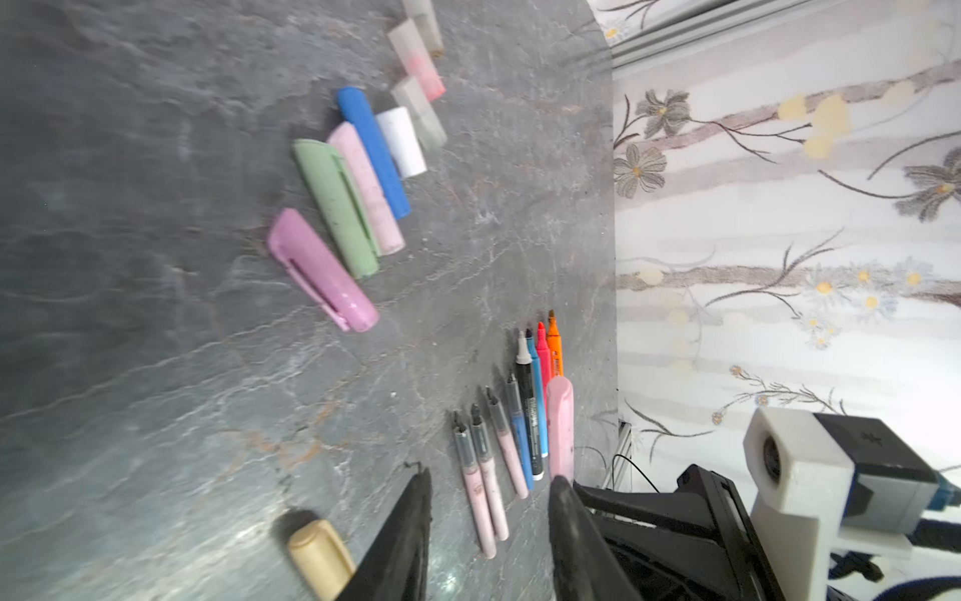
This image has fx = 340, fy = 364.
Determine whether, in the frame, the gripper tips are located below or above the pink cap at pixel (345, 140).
The gripper tips appear below the pink cap at pixel (345, 140) in the frame.

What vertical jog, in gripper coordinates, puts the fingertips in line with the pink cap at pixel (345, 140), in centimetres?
In the gripper's own frame, the vertical correction needed to align with the pink cap at pixel (345, 140) is 7.9 cm up.

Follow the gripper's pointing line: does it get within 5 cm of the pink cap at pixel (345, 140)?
No.

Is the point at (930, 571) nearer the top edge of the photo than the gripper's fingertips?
No.

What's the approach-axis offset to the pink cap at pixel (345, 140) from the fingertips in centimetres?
The fingertips would come level with the pink cap at pixel (345, 140) after a forward move of 9.9 cm.

